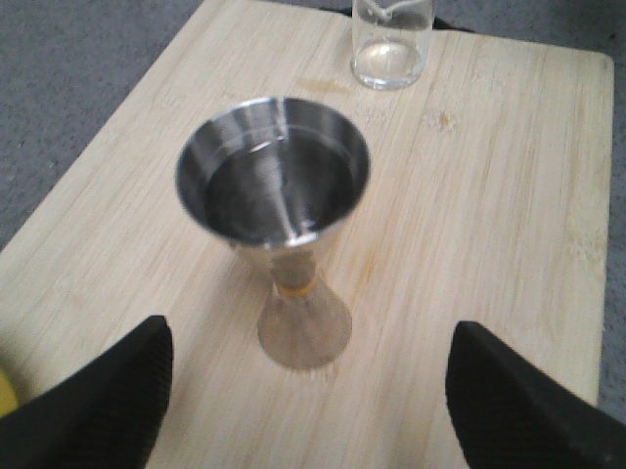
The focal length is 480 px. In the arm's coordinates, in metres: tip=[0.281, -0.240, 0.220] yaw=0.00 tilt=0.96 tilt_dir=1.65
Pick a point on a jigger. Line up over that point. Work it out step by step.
Jigger: at (272, 173)
Where the gripper would land: (329, 427)
Error right in the image ≈ -0.013 m
Error up in the image ≈ 0.055 m
Image right, in the arm's axes = (cos(yaw), sin(yaw)) = (cos(0.00), sin(0.00)) = (1.000, 0.000)
Image up, in the arm's axes = (-sin(yaw), cos(yaw)) = (0.000, 1.000)
Move = error right × image right + error up × image up = -0.013 × (1.000, 0.000) + 0.055 × (0.000, 1.000) = (-0.013, 0.055) m
Goal = tip + move = (0.281, -0.240) + (-0.013, 0.055) = (0.268, -0.185) m
Length of the move = √((-0.013)² + 0.055²) = 0.057 m
Lined up already (within 0.02 m)? 0.057 ≥ 0.02, so no
